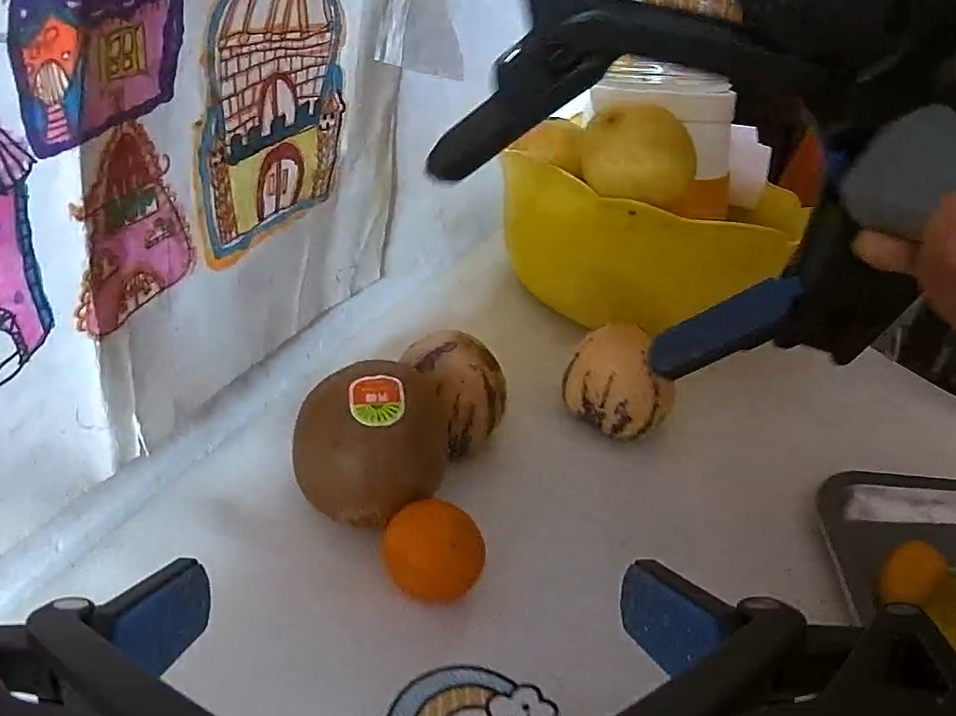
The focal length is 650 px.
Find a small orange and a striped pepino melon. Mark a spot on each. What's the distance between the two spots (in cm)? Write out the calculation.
Small orange: pixel (434, 551), depth: about 19.6 cm
Striped pepino melon: pixel (460, 382), depth: about 25.2 cm
Offset across the image: about 5.5 cm
Depth offset = 25.2 - 19.6 = 5.6 cm
Total distance = sqrt(offset across the image^2 + depth offset^2) = sqrt(5.5^2 + 5.6^2) = 7.8 cm
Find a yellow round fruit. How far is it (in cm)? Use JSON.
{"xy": [638, 154], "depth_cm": 26.0}
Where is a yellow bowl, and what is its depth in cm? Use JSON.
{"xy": [635, 258], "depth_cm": 29.8}
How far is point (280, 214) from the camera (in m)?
0.229
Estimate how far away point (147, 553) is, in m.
0.206
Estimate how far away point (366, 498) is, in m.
0.211
